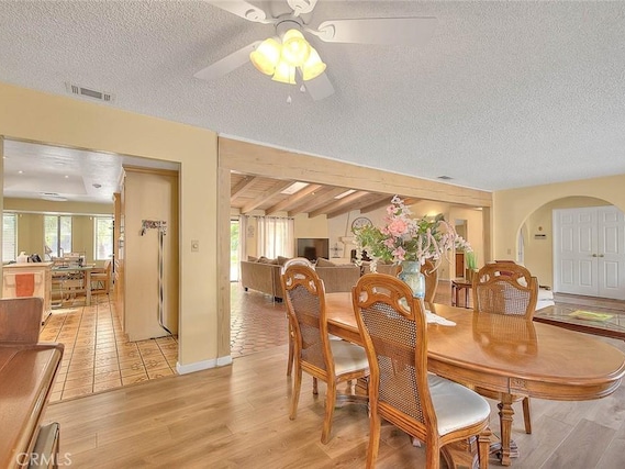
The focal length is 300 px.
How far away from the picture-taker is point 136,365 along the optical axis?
10.1ft

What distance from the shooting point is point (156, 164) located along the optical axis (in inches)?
140

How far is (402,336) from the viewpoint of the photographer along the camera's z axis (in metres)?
1.29

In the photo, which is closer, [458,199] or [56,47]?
[56,47]

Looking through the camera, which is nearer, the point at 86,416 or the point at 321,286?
the point at 321,286

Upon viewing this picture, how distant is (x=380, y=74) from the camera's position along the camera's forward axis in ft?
6.60

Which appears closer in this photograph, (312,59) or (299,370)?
(312,59)

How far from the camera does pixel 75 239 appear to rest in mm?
8382

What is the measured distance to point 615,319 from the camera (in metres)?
3.21

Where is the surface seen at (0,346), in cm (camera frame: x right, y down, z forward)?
(-129, 46, 127)

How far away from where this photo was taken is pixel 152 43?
67.2 inches

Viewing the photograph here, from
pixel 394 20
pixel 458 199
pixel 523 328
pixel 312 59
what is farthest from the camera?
pixel 458 199

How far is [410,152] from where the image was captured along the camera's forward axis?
12.4ft

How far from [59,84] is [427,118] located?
2.87 metres

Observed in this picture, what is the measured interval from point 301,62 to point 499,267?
193 cm

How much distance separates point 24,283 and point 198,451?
4.51 m

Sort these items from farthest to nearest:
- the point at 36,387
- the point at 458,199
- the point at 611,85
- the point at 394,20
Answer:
the point at 458,199, the point at 611,85, the point at 394,20, the point at 36,387

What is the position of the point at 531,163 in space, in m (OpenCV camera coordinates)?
(3.06, -1.00, 4.23)

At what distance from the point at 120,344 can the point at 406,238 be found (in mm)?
3623

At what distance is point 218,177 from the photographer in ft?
10.1

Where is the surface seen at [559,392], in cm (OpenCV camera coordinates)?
(91, 58, 111)

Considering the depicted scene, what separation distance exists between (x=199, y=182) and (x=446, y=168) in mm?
3549

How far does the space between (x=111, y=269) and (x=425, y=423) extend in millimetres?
7465
